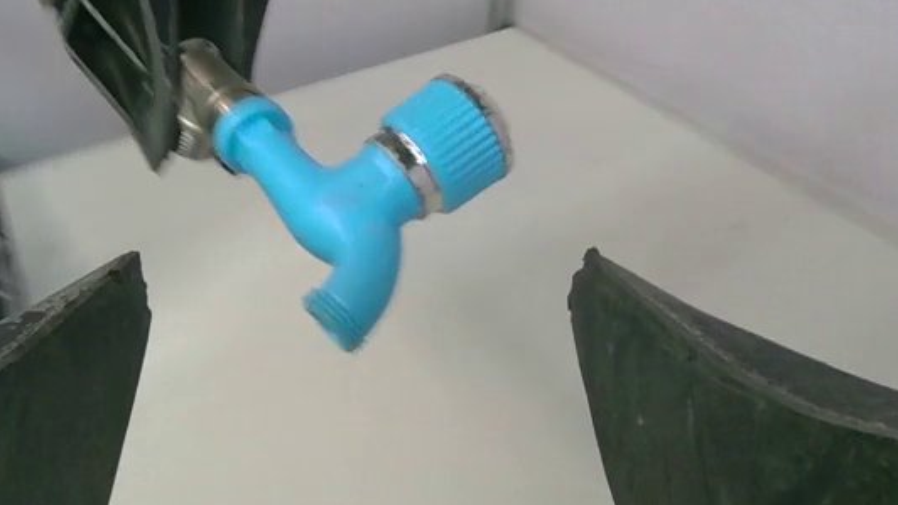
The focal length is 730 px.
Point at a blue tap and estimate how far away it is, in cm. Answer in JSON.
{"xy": [434, 157], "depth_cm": 20.8}
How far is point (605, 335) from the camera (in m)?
0.13
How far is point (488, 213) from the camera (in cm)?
70.1
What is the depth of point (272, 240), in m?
0.67
